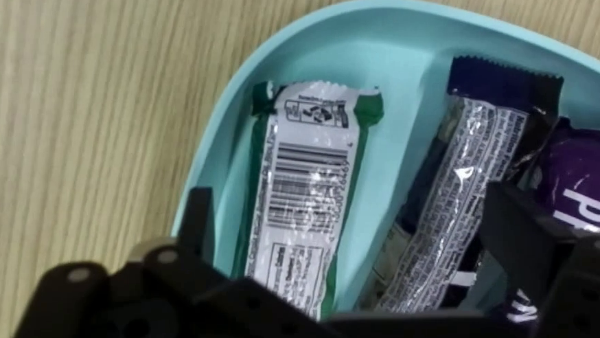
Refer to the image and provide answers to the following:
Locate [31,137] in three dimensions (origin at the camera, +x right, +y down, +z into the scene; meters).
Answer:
(-0.104, -0.012, 0.185)

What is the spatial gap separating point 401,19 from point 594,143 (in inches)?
3.52

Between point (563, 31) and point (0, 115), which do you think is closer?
point (0, 115)

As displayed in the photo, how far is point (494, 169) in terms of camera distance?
0.634 ft

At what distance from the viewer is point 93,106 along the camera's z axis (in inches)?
7.31

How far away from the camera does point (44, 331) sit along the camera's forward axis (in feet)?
0.28

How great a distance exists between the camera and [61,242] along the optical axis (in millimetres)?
201

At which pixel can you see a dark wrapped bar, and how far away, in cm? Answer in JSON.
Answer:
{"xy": [459, 181], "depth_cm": 19.3}

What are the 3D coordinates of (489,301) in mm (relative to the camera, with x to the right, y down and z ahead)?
(74, 52, 207)

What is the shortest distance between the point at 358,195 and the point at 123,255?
10.3cm

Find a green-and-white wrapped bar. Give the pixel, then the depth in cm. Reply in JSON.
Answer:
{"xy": [301, 187], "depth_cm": 17.8}

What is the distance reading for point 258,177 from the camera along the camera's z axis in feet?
0.58

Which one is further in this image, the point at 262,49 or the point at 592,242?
the point at 262,49

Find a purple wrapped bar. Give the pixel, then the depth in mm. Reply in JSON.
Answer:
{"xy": [599, 174], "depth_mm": 200}

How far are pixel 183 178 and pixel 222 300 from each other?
117 mm

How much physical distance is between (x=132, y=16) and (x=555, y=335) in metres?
0.16

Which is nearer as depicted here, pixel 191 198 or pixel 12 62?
pixel 191 198

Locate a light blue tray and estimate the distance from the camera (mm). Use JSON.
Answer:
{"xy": [387, 3], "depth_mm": 175}

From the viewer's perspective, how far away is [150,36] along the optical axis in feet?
0.59

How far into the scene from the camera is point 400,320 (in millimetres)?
95

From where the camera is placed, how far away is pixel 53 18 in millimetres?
173
